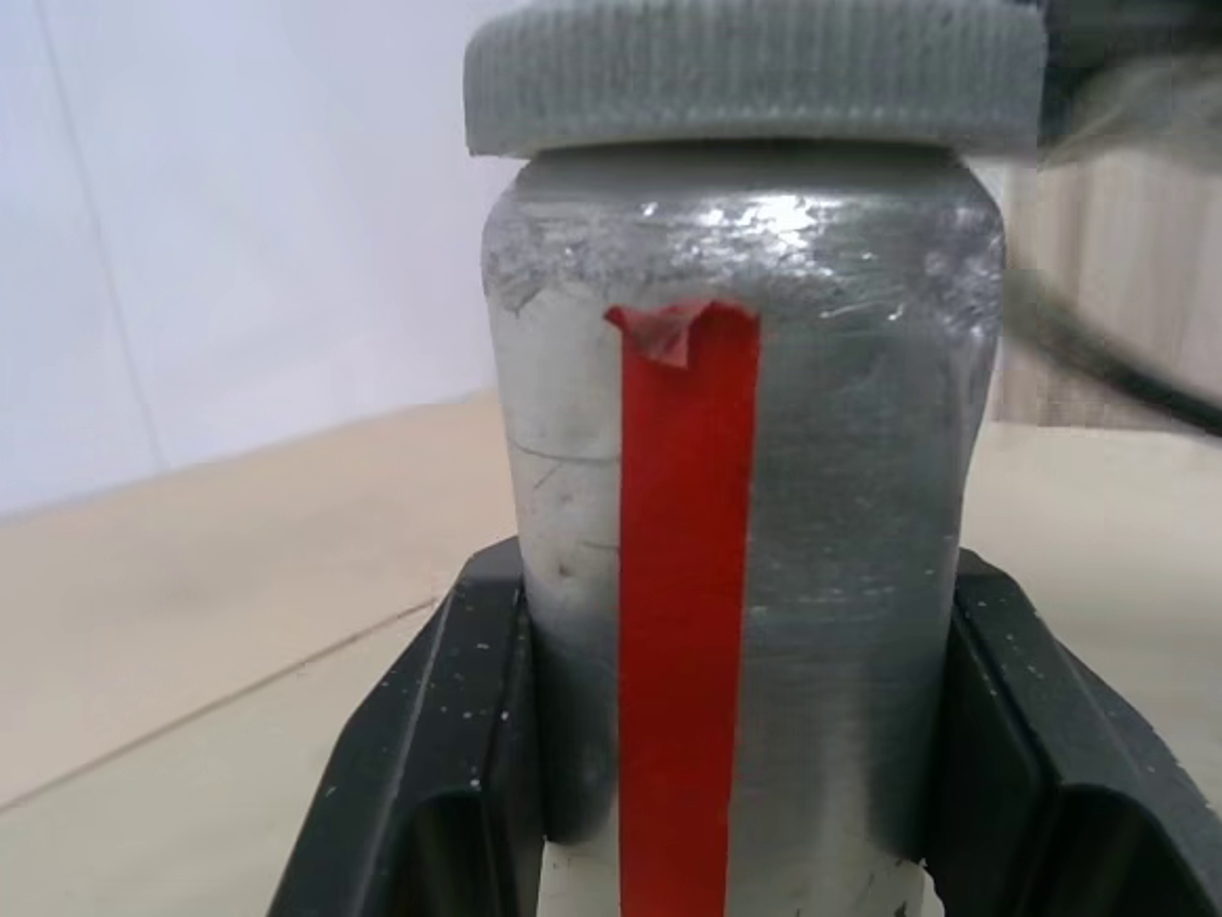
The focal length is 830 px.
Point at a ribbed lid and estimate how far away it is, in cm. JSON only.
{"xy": [756, 72], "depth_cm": 5.5}
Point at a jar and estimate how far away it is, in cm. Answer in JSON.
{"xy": [739, 587], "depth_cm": 6.2}
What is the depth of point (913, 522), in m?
0.06
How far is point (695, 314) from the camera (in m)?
0.06
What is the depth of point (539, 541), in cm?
6.9
